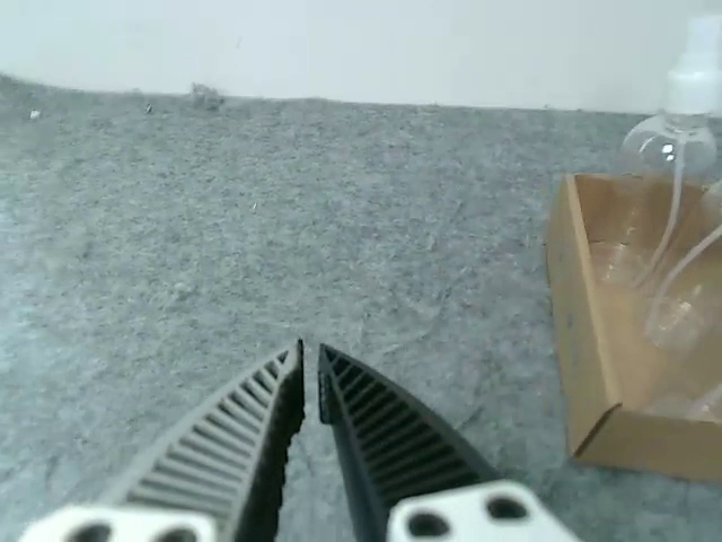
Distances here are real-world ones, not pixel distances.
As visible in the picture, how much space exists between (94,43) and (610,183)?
0.441m

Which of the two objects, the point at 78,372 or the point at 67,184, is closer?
the point at 78,372

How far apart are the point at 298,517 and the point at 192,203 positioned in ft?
0.768

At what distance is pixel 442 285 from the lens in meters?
0.308

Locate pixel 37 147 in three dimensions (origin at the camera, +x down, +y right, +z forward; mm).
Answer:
(-103, -264, 418)

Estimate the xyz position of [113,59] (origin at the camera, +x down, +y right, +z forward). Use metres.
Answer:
(-0.194, -0.224, 0.463)

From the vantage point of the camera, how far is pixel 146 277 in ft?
1.033

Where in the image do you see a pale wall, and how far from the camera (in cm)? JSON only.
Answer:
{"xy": [337, 46], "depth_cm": 43.7}

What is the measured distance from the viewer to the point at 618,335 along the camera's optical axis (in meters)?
0.280

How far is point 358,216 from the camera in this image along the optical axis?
1.162ft

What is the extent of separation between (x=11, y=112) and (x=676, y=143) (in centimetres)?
51.7

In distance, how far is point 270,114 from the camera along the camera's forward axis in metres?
0.453

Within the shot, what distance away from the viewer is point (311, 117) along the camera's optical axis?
0.446 meters

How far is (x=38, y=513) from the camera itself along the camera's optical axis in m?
0.217

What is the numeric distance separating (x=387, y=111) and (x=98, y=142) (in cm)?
24.6

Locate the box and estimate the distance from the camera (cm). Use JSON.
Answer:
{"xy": [586, 338], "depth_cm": 23.1}

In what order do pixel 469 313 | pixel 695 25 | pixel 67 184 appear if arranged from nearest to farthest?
1. pixel 695 25
2. pixel 469 313
3. pixel 67 184

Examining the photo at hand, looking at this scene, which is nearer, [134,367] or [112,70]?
[134,367]

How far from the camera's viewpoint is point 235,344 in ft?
0.911
